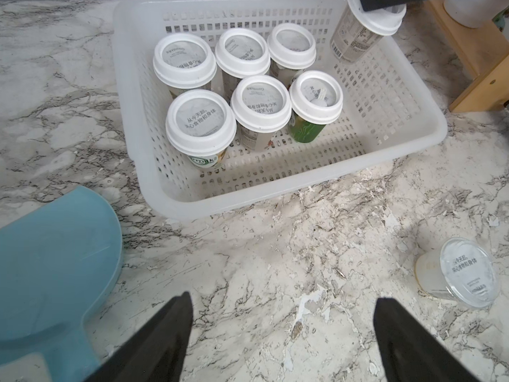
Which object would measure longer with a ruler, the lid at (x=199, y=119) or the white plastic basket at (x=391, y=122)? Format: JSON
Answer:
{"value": "white plastic basket"}
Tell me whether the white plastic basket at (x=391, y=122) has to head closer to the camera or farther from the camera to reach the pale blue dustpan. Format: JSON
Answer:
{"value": "closer"}
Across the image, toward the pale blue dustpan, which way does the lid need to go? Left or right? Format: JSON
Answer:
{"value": "left"}
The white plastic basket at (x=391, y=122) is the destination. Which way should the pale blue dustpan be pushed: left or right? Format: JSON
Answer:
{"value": "right"}
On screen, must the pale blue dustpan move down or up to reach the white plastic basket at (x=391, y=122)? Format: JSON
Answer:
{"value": "up"}
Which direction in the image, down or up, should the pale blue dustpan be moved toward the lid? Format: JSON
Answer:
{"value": "up"}
